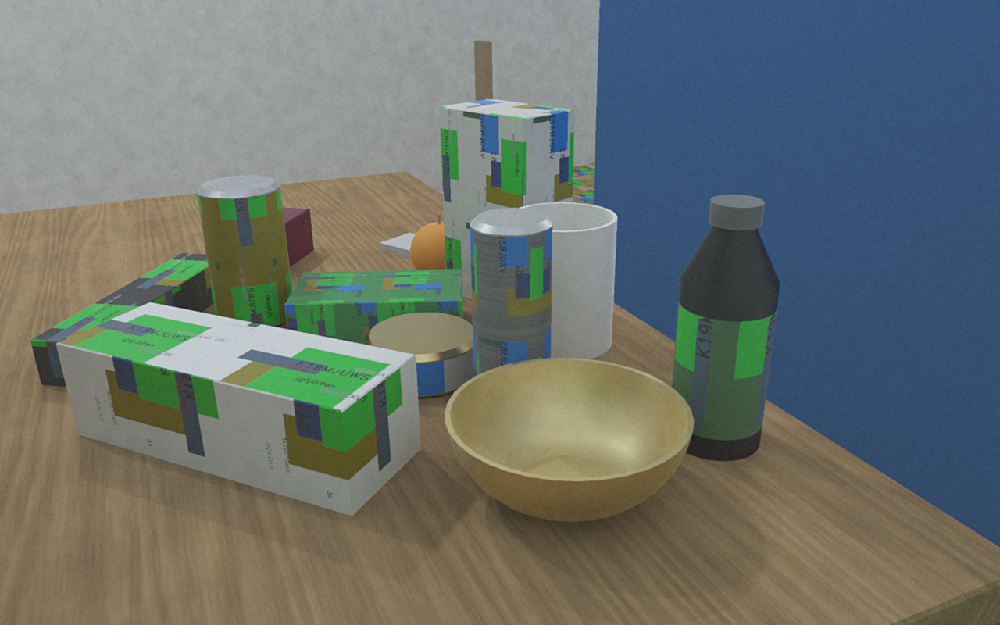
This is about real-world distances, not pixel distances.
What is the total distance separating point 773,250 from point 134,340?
2.573ft

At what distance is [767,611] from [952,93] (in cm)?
60.8

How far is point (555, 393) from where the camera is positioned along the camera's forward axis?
1.715 feet

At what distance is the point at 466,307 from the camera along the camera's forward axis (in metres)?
0.740

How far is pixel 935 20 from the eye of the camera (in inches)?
30.74

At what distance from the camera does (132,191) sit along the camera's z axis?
3400mm

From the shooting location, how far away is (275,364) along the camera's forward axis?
0.481 m

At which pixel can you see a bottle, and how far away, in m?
[726, 331], 0.469 m

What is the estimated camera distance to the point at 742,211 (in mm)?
455

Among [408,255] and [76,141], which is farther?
[76,141]

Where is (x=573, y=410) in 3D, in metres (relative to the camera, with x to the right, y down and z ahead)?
(0.047, 0.062, 0.520)

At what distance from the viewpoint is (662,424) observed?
48.4 cm

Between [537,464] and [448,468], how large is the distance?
2.14 inches

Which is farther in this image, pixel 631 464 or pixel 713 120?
pixel 713 120

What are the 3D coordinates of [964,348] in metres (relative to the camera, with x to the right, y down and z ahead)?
(0.461, 0.036, 0.811)

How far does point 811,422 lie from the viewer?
3.369 ft

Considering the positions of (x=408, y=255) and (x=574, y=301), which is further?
(x=408, y=255)

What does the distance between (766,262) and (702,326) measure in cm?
5.2
